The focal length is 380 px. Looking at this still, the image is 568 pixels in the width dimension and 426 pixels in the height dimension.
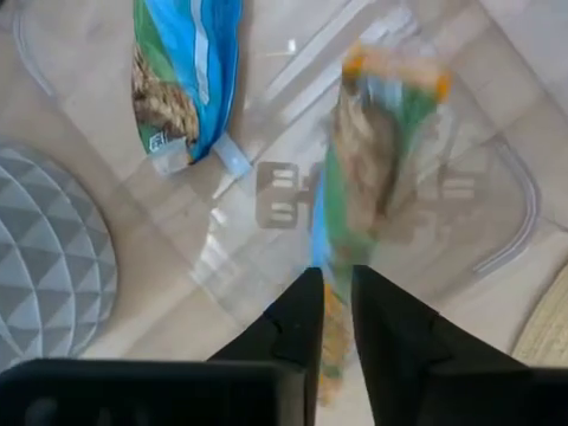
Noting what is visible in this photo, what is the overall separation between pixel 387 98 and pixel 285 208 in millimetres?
63

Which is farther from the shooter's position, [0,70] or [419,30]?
[0,70]

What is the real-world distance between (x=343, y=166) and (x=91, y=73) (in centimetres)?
12.6

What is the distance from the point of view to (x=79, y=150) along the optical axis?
0.614ft

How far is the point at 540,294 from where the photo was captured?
16.3 centimetres

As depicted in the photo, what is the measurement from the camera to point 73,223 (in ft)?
0.561

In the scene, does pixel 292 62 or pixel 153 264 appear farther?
pixel 153 264

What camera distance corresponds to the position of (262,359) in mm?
58

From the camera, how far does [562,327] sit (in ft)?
0.537

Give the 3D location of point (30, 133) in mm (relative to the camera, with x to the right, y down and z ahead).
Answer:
(-126, -40, 190)

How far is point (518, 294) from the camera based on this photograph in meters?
0.165

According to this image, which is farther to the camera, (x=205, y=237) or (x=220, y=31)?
(x=205, y=237)

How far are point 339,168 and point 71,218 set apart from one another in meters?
0.120

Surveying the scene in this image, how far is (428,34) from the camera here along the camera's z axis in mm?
153

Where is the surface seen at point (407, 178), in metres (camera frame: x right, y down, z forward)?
(0.053, -0.015, 0.163)

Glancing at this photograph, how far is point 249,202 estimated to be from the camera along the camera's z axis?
17.7cm

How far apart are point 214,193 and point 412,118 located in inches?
3.62

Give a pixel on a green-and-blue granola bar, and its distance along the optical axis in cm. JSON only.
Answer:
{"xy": [362, 191], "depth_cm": 14.9}
